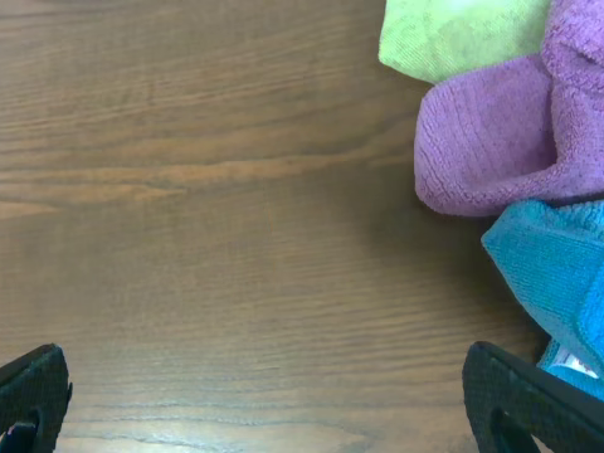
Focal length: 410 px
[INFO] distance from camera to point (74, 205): 309 millimetres
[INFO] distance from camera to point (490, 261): 280 millimetres
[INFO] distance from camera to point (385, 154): 307 millimetres
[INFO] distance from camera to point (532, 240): 227 millimetres
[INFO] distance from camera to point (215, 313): 279 millimetres
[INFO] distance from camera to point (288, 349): 270 millimetres
